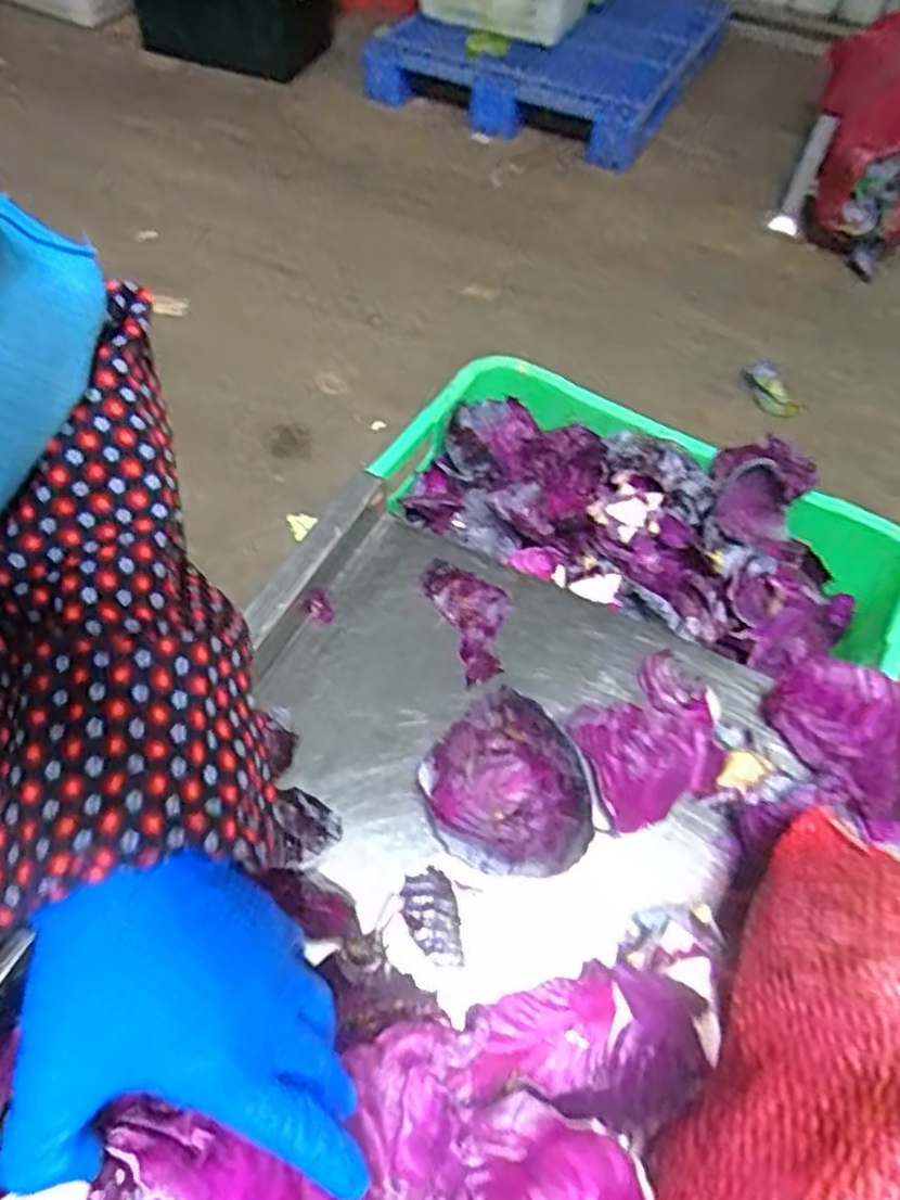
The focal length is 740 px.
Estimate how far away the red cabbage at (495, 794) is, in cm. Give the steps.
Edge pixels: (505, 686), (505, 876)
Physical span ≈ 10.7 cm
Apparent span = 876 − 686 = 190 px
Distance from the camera = focal length × physical span / apparent span = 740 × 10.7 / 190 = 41.7 cm
